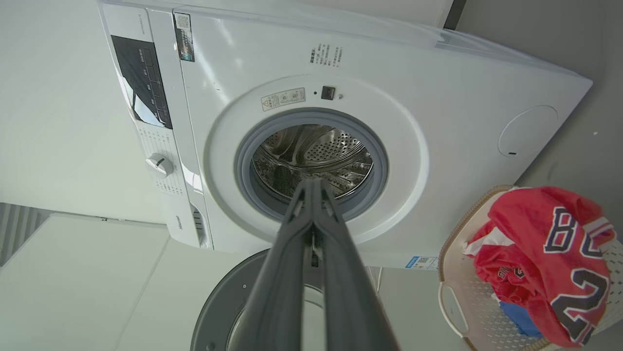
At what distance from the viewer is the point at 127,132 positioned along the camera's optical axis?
43.82 inches

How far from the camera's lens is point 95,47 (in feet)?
2.915

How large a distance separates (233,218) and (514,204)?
57.2 cm

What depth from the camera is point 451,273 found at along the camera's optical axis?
560mm

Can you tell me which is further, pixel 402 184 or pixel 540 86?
pixel 402 184

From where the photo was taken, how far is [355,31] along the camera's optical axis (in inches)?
13.90

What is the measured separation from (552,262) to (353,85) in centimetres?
37.0

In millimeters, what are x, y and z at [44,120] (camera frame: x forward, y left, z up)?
(1070, 1250, 243)

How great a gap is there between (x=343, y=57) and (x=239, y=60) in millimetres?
161

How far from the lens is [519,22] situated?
59.0 cm

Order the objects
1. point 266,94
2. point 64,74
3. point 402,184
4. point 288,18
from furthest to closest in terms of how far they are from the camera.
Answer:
point 64,74 > point 402,184 > point 266,94 > point 288,18

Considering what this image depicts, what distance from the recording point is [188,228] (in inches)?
25.11

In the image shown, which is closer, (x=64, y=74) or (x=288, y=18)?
(x=288, y=18)

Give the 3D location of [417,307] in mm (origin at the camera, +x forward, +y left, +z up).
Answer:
(910, -414, -524)

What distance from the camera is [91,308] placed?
3.619 feet

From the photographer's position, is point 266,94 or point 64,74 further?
point 64,74

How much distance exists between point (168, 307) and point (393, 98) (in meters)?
1.372

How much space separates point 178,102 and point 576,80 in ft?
2.258

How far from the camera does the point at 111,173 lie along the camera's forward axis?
1276 millimetres

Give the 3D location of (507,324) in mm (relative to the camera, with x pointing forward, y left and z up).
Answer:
(472, -409, -315)

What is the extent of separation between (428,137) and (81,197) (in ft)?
6.151

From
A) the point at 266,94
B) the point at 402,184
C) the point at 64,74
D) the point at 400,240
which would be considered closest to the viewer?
the point at 266,94

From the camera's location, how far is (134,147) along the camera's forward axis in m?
1.172
